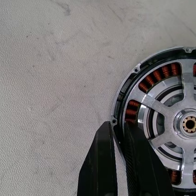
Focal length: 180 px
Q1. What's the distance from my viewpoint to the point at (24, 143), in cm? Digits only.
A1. 11.3

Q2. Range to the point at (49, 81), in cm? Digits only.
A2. 12.1

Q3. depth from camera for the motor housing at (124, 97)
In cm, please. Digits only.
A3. 10.2

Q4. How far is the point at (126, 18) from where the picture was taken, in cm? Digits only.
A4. 13.9

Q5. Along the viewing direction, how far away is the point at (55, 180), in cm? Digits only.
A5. 11.4

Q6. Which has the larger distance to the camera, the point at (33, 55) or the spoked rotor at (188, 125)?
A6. point at (33, 55)

